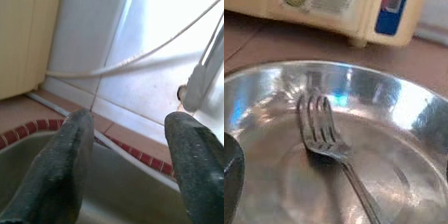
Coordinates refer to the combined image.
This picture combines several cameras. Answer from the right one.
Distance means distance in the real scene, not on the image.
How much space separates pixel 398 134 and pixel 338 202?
0.07 meters

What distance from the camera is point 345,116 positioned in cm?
22.2

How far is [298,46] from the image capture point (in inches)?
11.99

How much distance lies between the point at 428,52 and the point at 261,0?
0.18 metres

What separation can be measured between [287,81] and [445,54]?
0.22 meters

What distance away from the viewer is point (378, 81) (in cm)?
22.1

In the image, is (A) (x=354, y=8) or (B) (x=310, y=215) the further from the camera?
(A) (x=354, y=8)

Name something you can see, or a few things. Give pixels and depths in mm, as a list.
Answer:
- fork [343, 158]: 188 mm

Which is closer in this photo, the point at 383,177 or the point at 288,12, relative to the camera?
the point at 383,177

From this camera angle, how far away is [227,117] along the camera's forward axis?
18.7 centimetres

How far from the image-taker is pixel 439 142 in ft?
0.68

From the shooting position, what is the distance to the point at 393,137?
0.704 feet

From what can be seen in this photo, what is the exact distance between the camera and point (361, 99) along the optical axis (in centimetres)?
22.6

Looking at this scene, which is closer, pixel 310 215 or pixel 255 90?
pixel 310 215

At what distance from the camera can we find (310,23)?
288 mm

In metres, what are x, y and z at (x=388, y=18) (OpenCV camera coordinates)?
(0.042, -0.076, 0.279)

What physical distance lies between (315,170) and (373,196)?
34 mm

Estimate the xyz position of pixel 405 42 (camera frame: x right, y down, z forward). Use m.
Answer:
(0.060, -0.060, 0.296)
